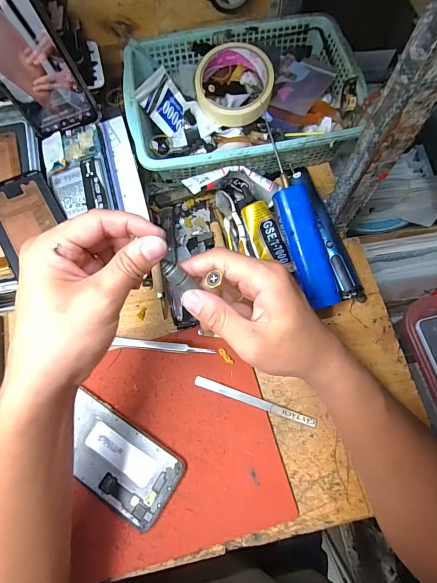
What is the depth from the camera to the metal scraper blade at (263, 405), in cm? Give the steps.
Opposite edges: (194, 380), (316, 424)
Actual size across the view ≈ 13.5 cm
Size in the image = √((316 - 194)² + (424 - 380)²) = 130 px
Focal length ≈ 330 px
Distance = focal length × actual size / size in the image = 330 × 13.5 / 130 = 34.3 cm
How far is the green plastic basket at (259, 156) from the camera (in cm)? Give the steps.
Opposite edges: (124, 111), (366, 83)
Actual size across the view ≈ 30.3 cm
Size in the image = √((366 - 124)² + (111 - 83)²) = 244 px
Distance = focal length × actual size / size in the image = 330 × 30.3 / 244 = 41.0 cm
